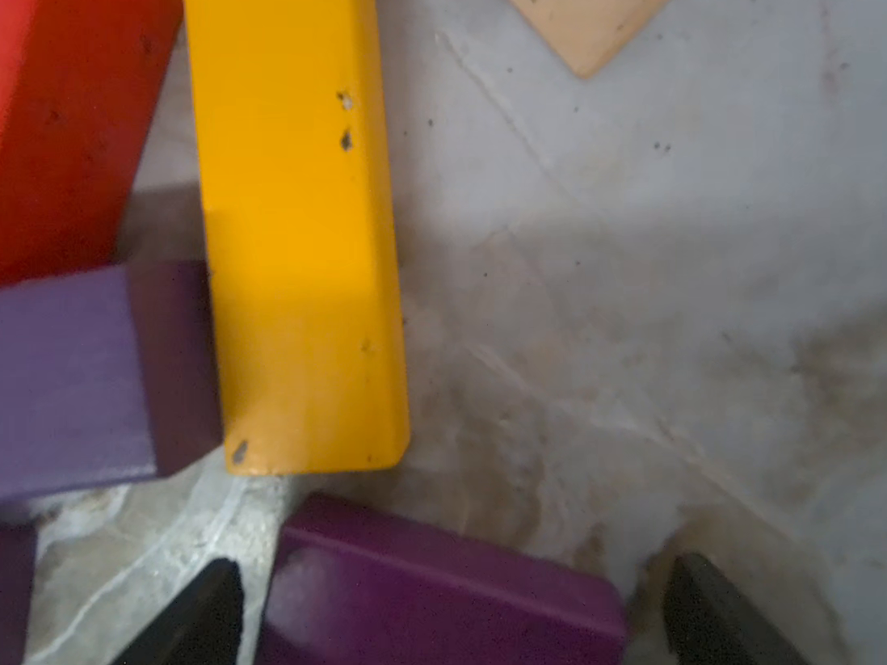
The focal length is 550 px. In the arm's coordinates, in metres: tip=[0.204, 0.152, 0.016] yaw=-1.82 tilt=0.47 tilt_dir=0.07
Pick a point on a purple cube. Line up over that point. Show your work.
Purple cube: pixel (444, 641)
Spot straight below the gripper: (461, 586)
Gap right in the picture ≈ -0.002 m
Gap up in the picture ≈ -0.005 m
Picture right, in the arm's axes = (cos(yaw), sin(yaw)) = (cos(-1.82), sin(-1.82)) = (-0.247, -0.969)
Picture up, in the arm's axes = (-sin(yaw), cos(yaw)) = (0.969, -0.247)
Move = gap right · picture right + gap up · picture up = -0.002 · (-0.247, -0.969) + (-0.005) · (0.969, -0.247) = (-0.004, 0.003) m
Target = tip + move = (0.204, 0.152) + (-0.004, 0.003) = (0.200, 0.155) m
Length of the move = √((-0.004)² + 0.003²) = 0.005 m
Lined up before the move (within 0.02 m)? 0.005 < 0.02, so yes
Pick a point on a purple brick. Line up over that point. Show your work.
Purple brick: pixel (83, 358)
Spot straight below the gripper: (461, 586)
Gap right in the picture ≈ -0.051 m
Gap up in the picture ≈ 0.040 m
Picture right, in the arm's axes = (cos(yaw), sin(yaw)) = (cos(-1.82), sin(-1.82)) = (-0.247, -0.969)
Picture up, in the arm's axes = (-sin(yaw), cos(yaw)) = (0.969, -0.247)
Move = gap right · picture right + gap up · picture up = -0.051 · (-0.247, -0.969) + 0.040 · (0.969, -0.247) = (0.051, 0.040) m
Target = tip + move = (0.204, 0.152) + (0.051, 0.040) = (0.255, 0.192) m
Length of the move = √(0.051² + 0.040²) = 0.065 m
Lined up before the move (within 0.02 m)? 0.065 ≥ 0.02, so no
